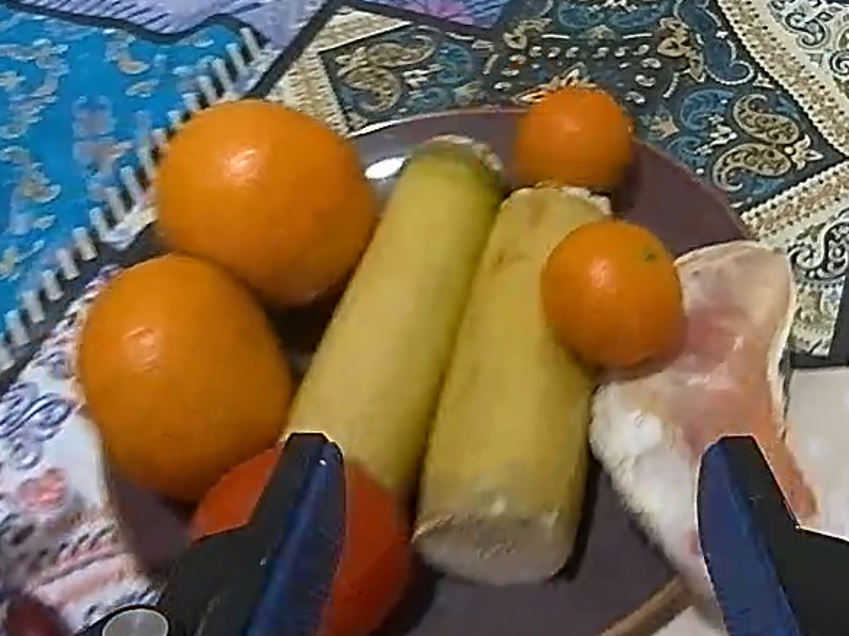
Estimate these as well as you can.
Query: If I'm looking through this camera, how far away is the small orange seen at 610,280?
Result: It's 20.2 cm away.
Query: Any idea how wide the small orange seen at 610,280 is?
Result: Approximately 3.1 cm.
